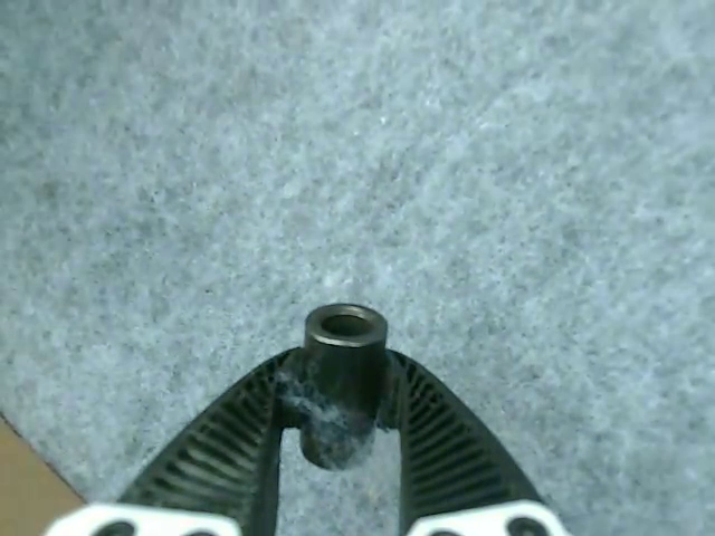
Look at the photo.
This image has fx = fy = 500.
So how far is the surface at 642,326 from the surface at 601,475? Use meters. approx. 0.04 meters
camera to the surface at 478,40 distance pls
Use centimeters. approx. 13 centimeters
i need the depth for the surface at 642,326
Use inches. approx. 5 inches
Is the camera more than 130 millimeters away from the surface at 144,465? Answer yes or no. yes
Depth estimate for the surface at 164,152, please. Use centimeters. approx. 16 centimeters
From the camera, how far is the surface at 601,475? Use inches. approx. 5 inches
